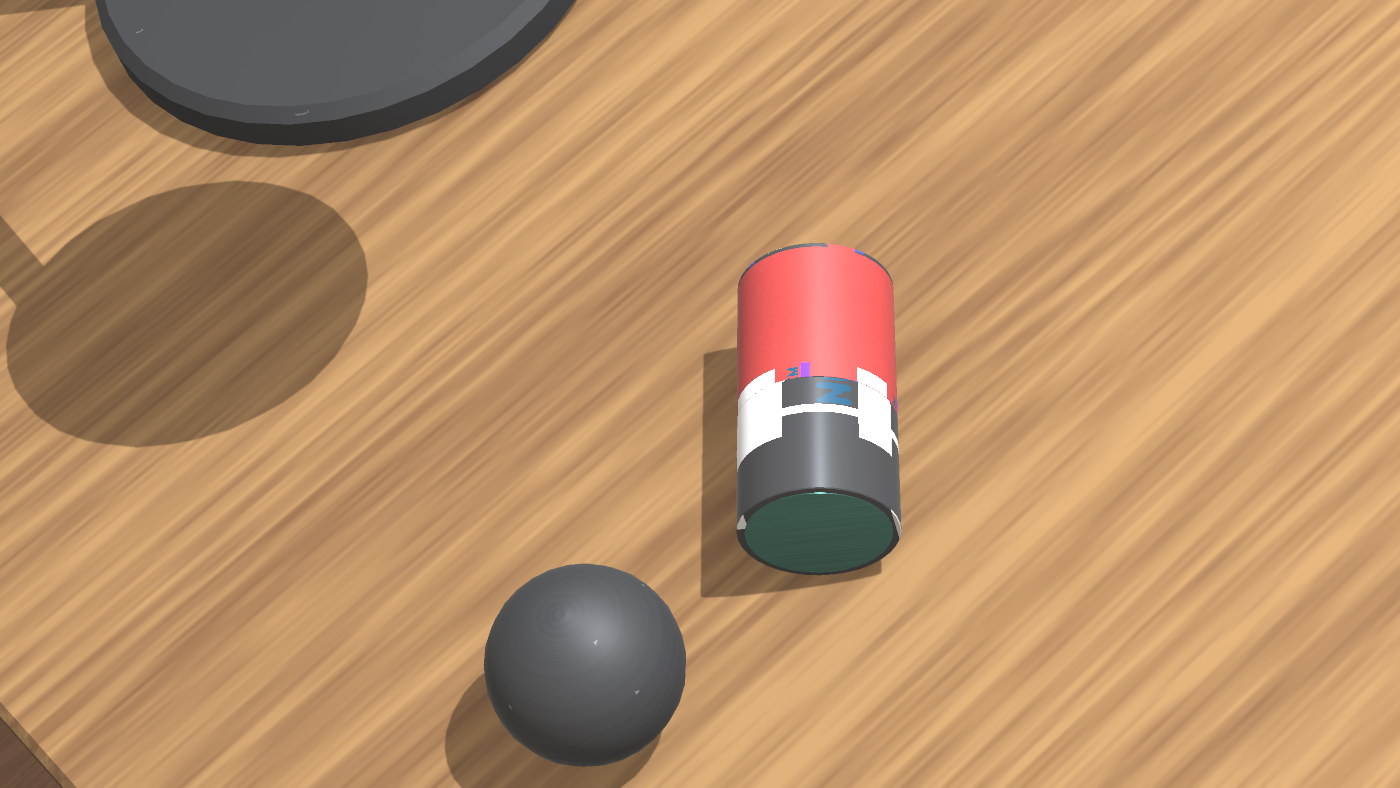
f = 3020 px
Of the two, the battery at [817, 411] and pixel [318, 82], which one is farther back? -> pixel [318, 82]
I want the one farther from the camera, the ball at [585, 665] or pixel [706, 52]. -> pixel [706, 52]
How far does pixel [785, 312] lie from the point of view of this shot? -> 24.2 in
